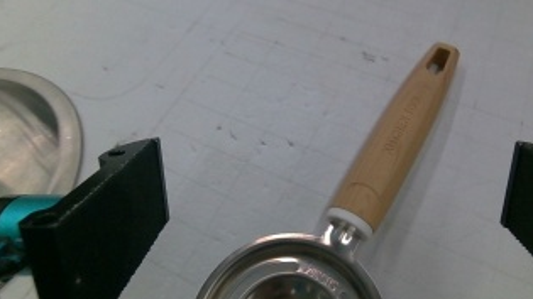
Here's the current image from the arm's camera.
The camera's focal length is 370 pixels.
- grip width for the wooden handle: 2 cm.
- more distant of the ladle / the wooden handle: The wooden handle.
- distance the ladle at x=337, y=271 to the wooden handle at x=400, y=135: 7 cm.
